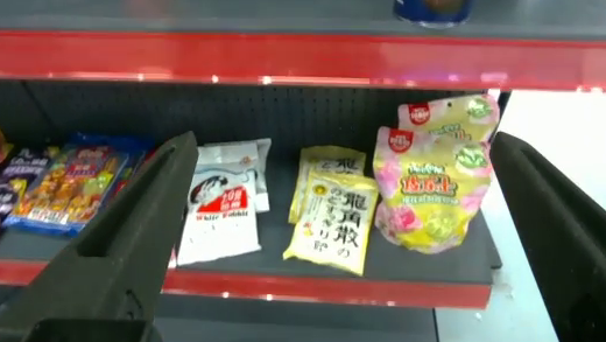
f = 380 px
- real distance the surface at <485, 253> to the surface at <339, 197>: 26.5 cm
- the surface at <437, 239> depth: 62.2 cm
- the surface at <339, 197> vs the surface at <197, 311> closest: the surface at <339, 197>
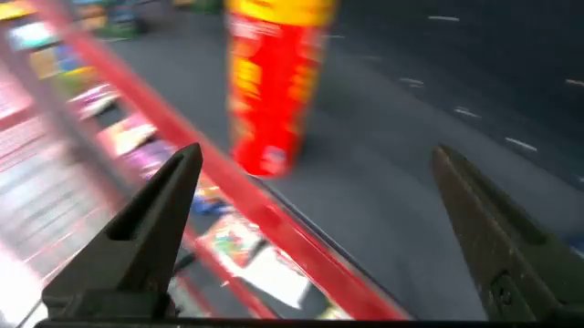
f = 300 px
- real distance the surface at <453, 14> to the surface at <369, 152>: 21.5 cm
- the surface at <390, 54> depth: 47.1 cm
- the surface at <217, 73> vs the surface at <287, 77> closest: the surface at <287, 77>
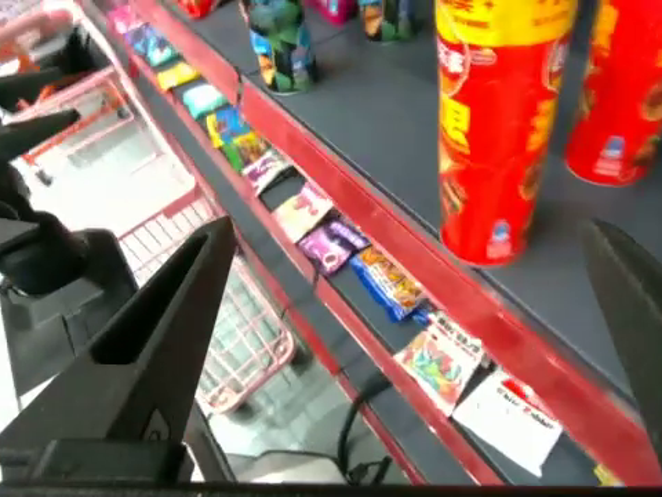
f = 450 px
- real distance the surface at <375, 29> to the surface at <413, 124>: 17.5 cm
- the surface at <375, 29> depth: 55.2 cm
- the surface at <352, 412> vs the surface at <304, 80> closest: the surface at <304, 80>
